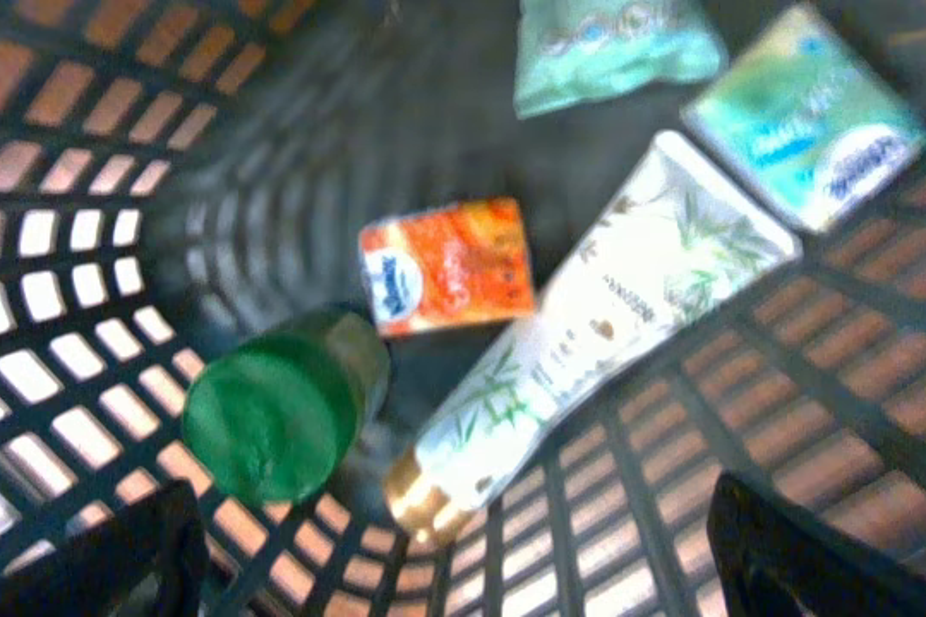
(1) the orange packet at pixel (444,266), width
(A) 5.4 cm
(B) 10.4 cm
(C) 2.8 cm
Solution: (A) 5.4 cm
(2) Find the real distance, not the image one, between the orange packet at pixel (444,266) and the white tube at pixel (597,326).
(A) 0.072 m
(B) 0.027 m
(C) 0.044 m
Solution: (A) 0.072 m
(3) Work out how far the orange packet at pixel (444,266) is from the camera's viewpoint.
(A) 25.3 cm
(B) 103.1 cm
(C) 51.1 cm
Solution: (A) 25.3 cm
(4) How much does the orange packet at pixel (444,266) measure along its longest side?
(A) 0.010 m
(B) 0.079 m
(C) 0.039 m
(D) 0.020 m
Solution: (B) 0.079 m
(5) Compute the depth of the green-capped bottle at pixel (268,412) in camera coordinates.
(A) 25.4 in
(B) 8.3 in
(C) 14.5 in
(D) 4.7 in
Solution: (B) 8.3 in
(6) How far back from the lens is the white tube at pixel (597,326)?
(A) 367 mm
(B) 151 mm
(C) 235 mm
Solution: (C) 235 mm
